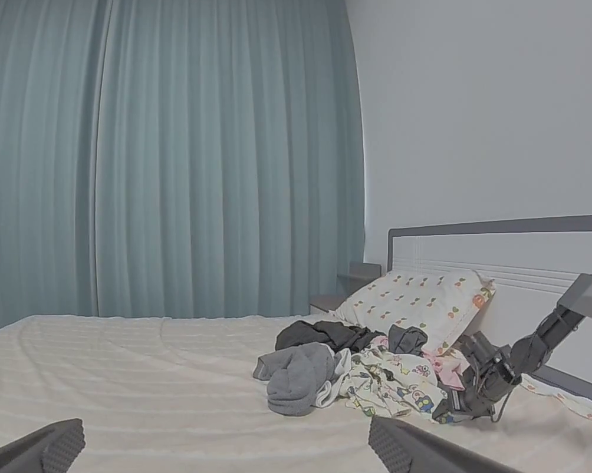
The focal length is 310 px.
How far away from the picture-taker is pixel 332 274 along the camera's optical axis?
2.047 m

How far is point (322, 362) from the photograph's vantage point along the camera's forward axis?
2.284 feet

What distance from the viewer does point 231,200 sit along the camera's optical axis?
1786 mm

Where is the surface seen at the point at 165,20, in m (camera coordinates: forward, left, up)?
(1.685, 0.773, 1.462)

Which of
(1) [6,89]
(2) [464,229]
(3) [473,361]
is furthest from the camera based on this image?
(1) [6,89]

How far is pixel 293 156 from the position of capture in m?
1.926

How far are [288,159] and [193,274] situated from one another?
0.911 m

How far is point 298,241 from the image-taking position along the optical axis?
1937 millimetres

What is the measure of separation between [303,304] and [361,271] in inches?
16.60

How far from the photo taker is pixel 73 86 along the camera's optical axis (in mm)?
1476

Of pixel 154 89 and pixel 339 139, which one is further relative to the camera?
pixel 339 139

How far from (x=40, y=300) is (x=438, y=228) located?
7.109 feet

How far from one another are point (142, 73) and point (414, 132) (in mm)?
1594

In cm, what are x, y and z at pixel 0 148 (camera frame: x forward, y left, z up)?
(131.0, 177.1, 62.4)

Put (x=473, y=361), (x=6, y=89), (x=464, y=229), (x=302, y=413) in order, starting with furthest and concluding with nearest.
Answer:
(x=6, y=89) → (x=464, y=229) → (x=302, y=413) → (x=473, y=361)

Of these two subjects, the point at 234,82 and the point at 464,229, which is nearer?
the point at 464,229

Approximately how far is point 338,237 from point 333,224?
0.091m

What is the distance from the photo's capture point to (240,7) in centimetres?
185.0

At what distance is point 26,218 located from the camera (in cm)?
136.5

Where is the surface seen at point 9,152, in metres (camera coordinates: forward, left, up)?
(1.332, 1.704, 0.588)

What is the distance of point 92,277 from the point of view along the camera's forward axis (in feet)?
4.872

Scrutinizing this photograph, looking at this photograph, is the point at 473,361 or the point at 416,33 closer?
the point at 473,361

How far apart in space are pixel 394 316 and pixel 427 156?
0.776 metres
